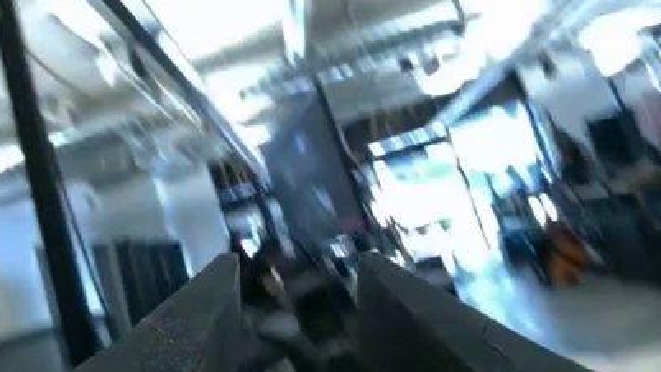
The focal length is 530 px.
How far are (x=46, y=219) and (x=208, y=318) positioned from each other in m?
0.687

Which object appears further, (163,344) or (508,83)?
(508,83)

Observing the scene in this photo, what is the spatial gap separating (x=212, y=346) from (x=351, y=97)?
534.6 cm

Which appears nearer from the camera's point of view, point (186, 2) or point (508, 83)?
point (186, 2)

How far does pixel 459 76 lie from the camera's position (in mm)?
5513

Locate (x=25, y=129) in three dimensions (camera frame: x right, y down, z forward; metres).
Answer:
(-0.402, -0.075, 0.650)

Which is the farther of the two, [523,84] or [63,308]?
[523,84]

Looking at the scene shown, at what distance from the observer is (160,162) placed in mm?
4794

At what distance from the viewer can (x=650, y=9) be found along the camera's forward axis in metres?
4.920

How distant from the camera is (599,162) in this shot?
5206 mm

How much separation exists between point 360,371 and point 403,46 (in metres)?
4.469

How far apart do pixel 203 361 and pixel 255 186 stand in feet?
16.298

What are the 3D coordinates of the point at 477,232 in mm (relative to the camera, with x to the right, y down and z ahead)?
(1359, 442, 5273)

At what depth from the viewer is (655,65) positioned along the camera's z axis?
16.091 feet

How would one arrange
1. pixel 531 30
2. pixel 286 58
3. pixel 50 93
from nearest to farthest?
pixel 50 93 → pixel 286 58 → pixel 531 30

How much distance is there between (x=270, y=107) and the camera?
499.7 cm

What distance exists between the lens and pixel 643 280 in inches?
194.34

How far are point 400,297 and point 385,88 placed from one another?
544.8cm

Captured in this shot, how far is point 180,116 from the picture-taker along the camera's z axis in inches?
180.78

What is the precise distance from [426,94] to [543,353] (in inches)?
219.15

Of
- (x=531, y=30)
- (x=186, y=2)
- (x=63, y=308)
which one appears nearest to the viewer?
(x=63, y=308)

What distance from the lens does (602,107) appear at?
5.178m

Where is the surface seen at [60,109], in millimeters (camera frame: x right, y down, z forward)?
(-2116, -600, 3903)
